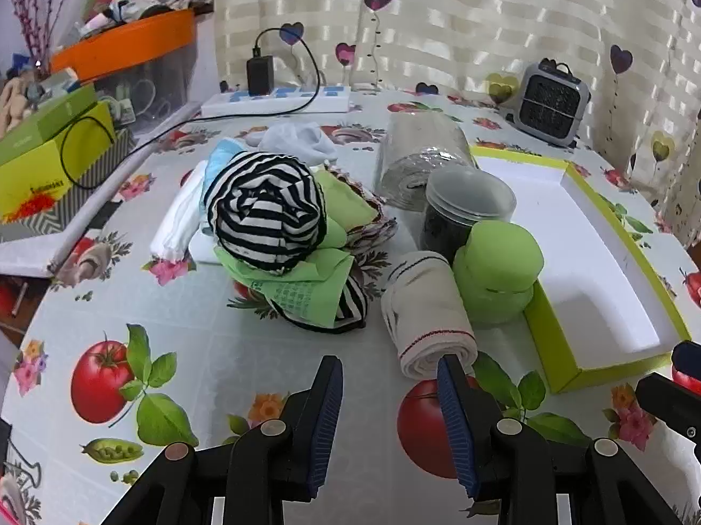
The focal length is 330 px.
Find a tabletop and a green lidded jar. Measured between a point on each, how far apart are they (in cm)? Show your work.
Tabletop: at (260, 360), depth ≈ 19.1 cm
Green lidded jar: at (494, 264), depth ≈ 18.4 cm
Gap across the image ≈ 15.4 cm
Depth gap = 19.1 - 18.4 = 0.7 cm
Straight-line distance = √(gap across the image² + depth gap²) = √(15.4² + 0.7²) = 15.4 cm
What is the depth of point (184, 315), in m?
0.205
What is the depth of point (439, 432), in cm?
17.2
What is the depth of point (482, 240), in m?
0.195
